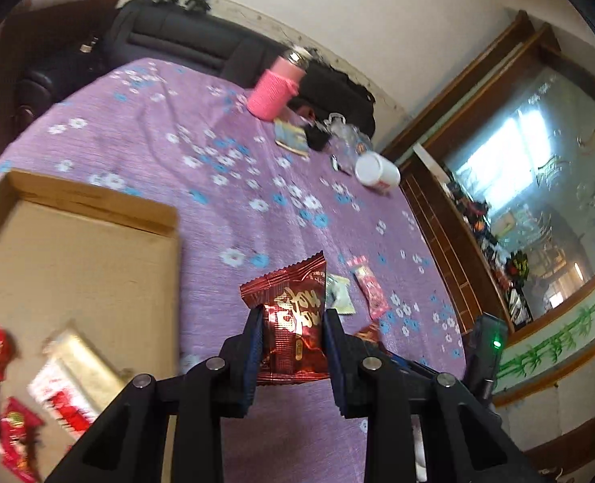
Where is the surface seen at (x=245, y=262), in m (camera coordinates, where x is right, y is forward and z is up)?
(-0.057, 0.266, -0.023)

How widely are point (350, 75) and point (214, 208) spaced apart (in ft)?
5.44

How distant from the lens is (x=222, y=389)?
6.7 centimetres

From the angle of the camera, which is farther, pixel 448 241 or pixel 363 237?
pixel 448 241

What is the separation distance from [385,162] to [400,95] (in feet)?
4.81

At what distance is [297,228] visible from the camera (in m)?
0.34

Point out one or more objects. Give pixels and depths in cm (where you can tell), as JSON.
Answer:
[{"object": "wooden cabinet", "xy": [457, 238], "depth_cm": 101.7}, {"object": "gold-and-white packet", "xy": [78, 367]}, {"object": "dark sofa", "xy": [167, 33]}, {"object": "shiny red snack packet", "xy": [292, 303], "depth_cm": 11.7}, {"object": "cardboard box", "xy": [94, 200], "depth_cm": 16.7}]

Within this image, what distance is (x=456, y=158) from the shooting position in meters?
1.39

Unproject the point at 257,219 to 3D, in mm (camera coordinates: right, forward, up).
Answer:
(-51, 314, 28)

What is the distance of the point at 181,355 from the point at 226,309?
0.06 m

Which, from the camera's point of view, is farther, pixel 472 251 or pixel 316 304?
pixel 472 251

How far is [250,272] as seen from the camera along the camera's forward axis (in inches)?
10.33

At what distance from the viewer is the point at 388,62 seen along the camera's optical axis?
134.0 centimetres

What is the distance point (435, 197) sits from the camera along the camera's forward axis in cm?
119.0

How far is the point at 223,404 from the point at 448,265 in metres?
1.22

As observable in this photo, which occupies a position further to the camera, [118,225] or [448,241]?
[448,241]

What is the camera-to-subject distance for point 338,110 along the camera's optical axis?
1413mm

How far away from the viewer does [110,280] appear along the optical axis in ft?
0.54
